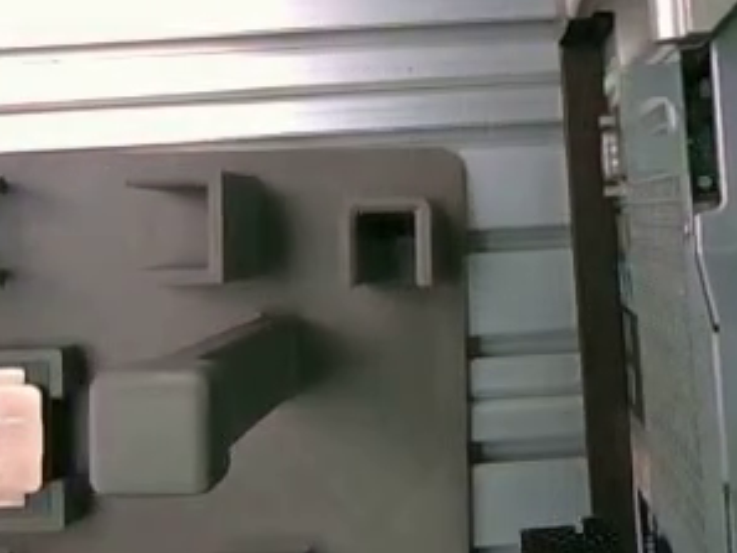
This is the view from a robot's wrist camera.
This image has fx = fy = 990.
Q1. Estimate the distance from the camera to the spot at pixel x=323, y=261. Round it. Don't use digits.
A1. Fifteen inches.

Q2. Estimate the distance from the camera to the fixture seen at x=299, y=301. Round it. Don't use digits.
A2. Fifteen inches.

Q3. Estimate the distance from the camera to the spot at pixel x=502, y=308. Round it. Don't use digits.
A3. Fifteen inches.

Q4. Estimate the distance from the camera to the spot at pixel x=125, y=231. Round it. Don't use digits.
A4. Fifteen inches.

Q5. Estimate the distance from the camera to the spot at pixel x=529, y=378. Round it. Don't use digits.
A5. Fifteen inches.

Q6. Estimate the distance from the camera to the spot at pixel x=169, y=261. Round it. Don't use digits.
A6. Fifteen inches.

